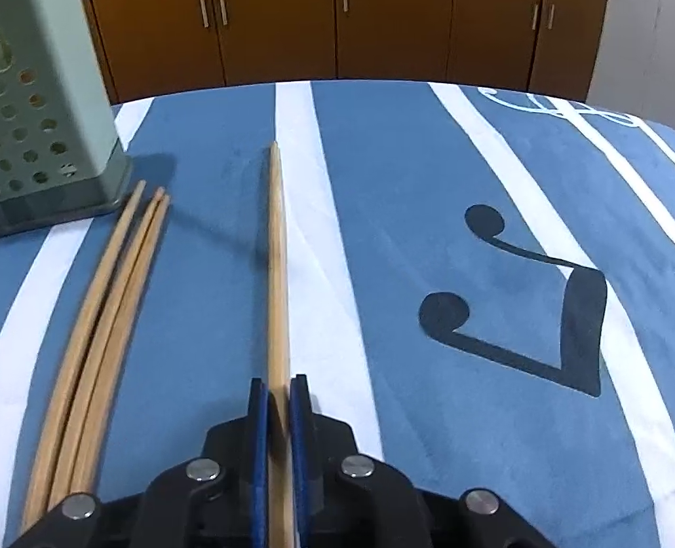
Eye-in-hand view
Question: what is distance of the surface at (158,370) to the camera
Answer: 0.132 metres

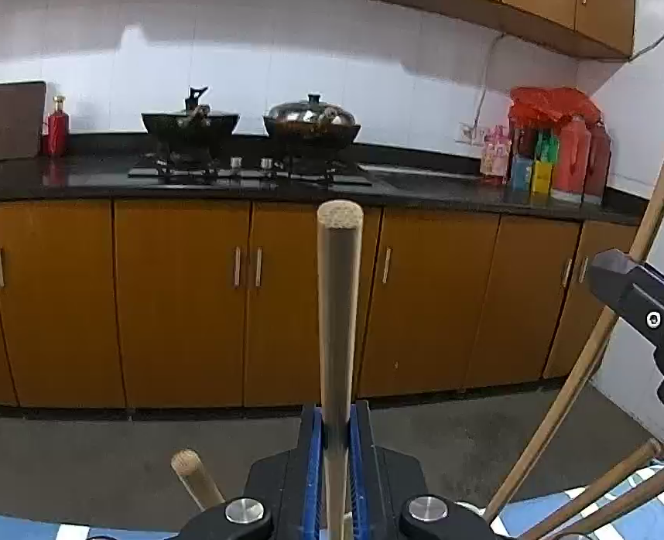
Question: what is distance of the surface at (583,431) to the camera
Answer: 1.578 metres

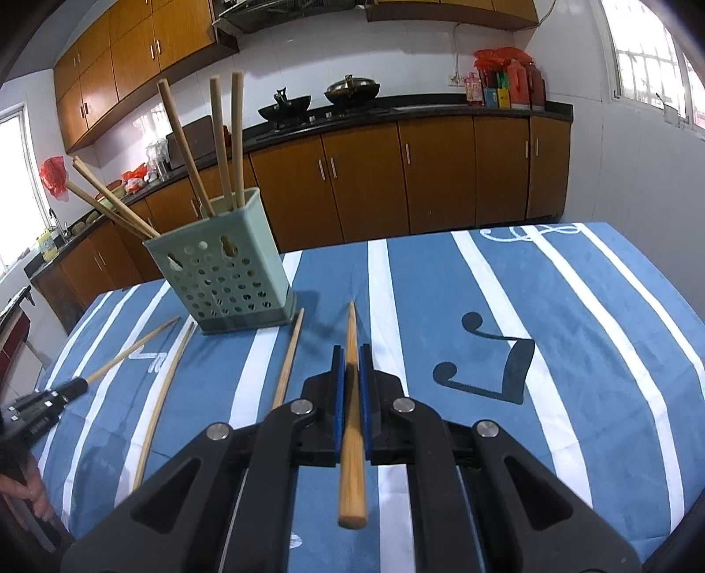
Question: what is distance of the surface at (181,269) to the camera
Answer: 0.245 metres

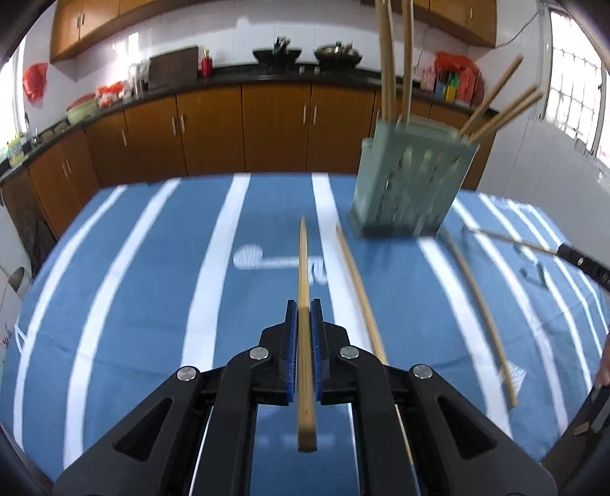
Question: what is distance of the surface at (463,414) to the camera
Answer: 0.040 metres

